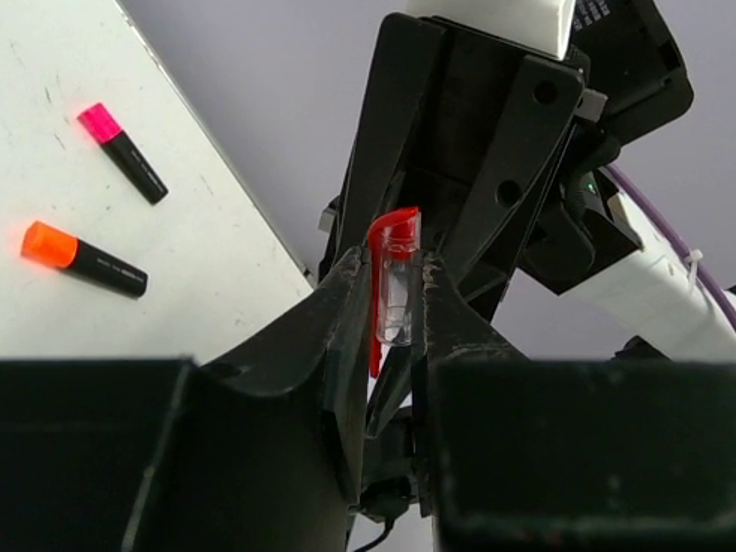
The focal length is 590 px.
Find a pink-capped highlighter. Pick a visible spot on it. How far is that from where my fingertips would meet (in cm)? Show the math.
Where the fingertips would meet: pixel (394, 264), depth ≈ 14.9 cm
Pink-capped highlighter: pixel (95, 117), depth ≈ 53.4 cm
Forward = object depth - fingertip depth = 53.4 - 14.9 = 38.5 cm
Right of the fingertips ≈ -28.8 cm
Down from the fingertips ≈ -9.0 cm
Straight-line distance = sqrt(forward^2 + right^2 + down^2) = sqrt(38.5^2 + (-28.8)^2 + (-9.0)^2) = 48.9 cm
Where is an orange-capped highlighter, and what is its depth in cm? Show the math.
Position in the image: (45, 245)
Opposite edges: (24, 235), (145, 288)
Size in pixels = sqrt((145 - 24)^2 + (288 - 235)^2) = 132 px
True size ≈ 10.5 cm
Depth = focal length * true size / size in pixels = 590 * 10.5 / 132 = 46.9 cm
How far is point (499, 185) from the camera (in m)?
0.19
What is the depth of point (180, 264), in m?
0.57
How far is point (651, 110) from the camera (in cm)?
27.2
